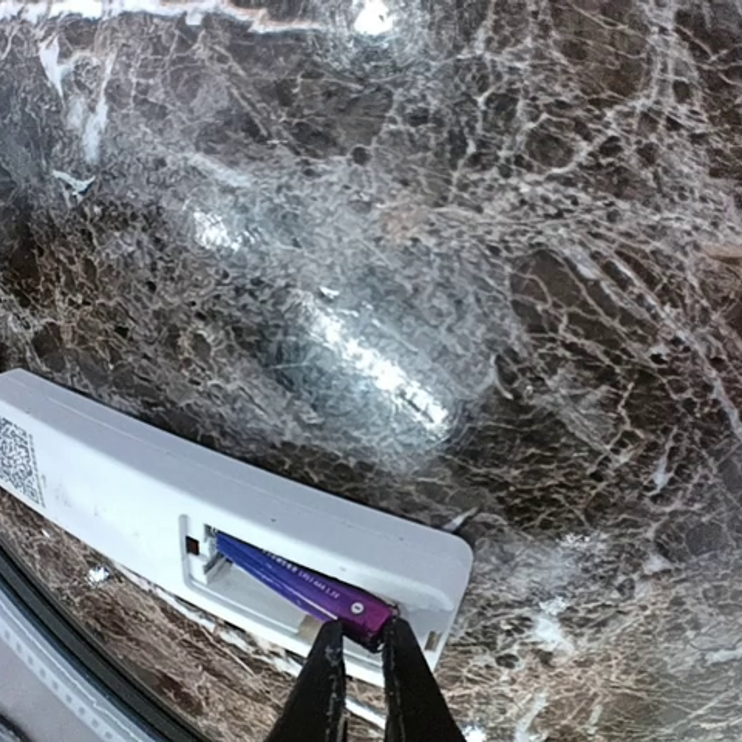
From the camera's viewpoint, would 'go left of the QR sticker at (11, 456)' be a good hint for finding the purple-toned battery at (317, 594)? no
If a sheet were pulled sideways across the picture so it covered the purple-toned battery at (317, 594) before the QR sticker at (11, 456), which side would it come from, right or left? right
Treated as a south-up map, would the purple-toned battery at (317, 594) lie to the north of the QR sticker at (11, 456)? yes
